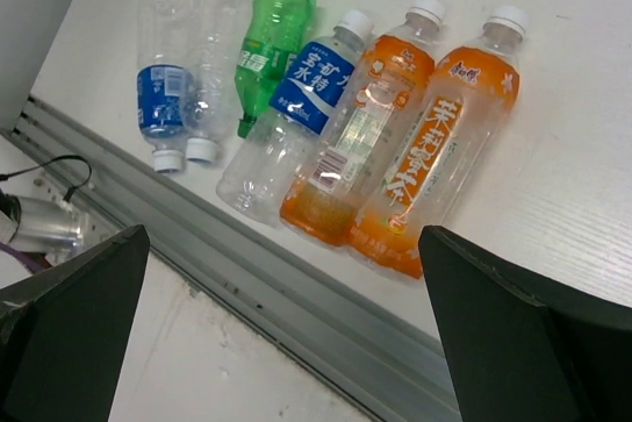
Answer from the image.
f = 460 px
Prompt: If the image were wrongly displayed as its mirror image, which way would one look from the green bottle @ (284, 4) to find the white cap @ (508, 15), left or right?
Response: left

Prompt: Is the white cap @ (508, 15) neither right of the centre nor in the exact middle of the photo?
Response: no

